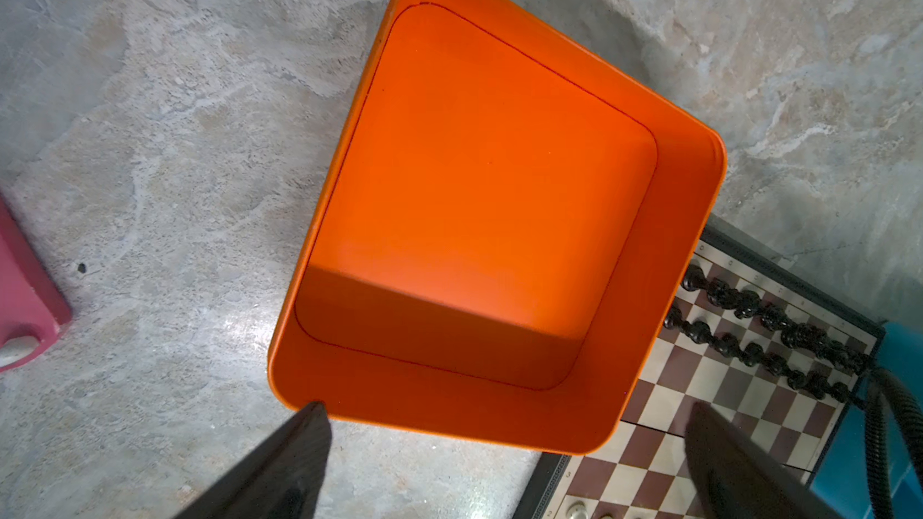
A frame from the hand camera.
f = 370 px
I'd like to know the vertical offset, gripper frame, from my fingers' line to the brown-and-cream checked chessboard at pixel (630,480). Use meters. down by 0.215
L/R offset to the brown-and-cream checked chessboard from the tips? Use meters. right by 0.096
Along the approach vector, what's the offset from the TCP to the orange tray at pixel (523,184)? Use meters. 0.147
Compute the distance along the gripper's forward axis from the finger tips to the brown-and-cream checked chessboard. Use meters. 0.104
Left or right of the claw is the orange tray? right
